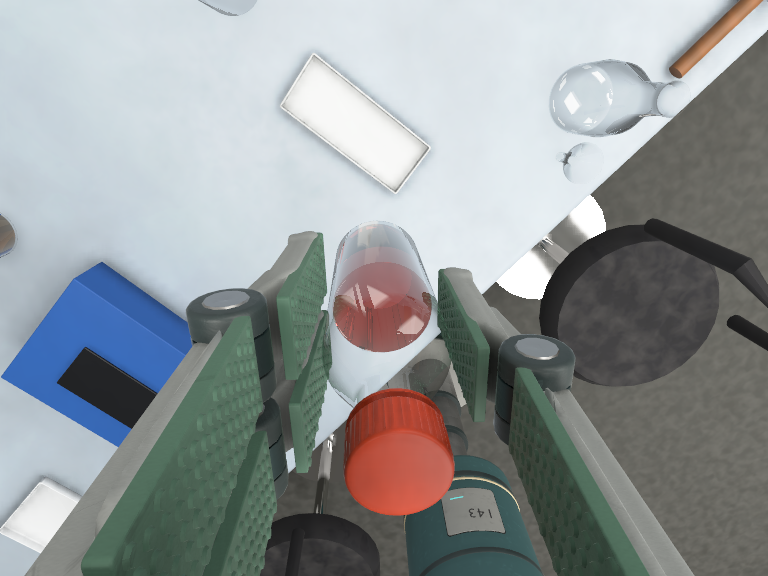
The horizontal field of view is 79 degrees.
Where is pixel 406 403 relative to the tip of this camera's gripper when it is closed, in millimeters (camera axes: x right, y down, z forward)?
(6, 17, -56)

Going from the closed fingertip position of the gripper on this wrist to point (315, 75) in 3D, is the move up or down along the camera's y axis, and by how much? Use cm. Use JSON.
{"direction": "up", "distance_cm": 35.6}

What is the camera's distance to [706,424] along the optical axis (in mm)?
2114

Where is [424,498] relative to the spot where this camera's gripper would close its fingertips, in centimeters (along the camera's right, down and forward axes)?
(1.0, 4.0, -5.7)

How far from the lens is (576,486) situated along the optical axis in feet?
0.272

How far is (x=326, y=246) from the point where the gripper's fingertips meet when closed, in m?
0.697

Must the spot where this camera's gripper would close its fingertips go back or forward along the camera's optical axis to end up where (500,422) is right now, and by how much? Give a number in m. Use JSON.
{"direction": "back", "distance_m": 0.045}

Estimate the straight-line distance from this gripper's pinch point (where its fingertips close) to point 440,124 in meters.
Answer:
0.681

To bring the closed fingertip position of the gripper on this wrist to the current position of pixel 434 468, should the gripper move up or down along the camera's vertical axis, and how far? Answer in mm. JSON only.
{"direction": "down", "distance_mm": 31}

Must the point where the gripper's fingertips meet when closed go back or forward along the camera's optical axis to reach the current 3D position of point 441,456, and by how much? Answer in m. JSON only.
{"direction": "back", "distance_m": 0.062}

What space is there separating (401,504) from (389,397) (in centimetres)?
2.7

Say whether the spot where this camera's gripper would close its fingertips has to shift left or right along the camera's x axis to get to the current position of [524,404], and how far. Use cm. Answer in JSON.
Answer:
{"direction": "right", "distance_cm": 3.4}

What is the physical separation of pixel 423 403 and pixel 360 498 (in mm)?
28

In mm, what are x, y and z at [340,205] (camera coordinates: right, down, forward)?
(-78, -148, 831)

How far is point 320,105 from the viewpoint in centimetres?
76.4

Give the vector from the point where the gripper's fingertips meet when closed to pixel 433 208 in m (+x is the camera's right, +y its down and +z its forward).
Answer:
(0.089, -0.157, 0.663)

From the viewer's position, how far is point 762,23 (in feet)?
2.433

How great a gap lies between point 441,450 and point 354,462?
21 mm

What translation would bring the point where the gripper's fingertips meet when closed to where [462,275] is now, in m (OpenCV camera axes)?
(0.031, -0.018, 0.007)

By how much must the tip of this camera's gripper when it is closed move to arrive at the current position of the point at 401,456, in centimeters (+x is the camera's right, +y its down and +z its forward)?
(0.4, 2.8, -6.3)
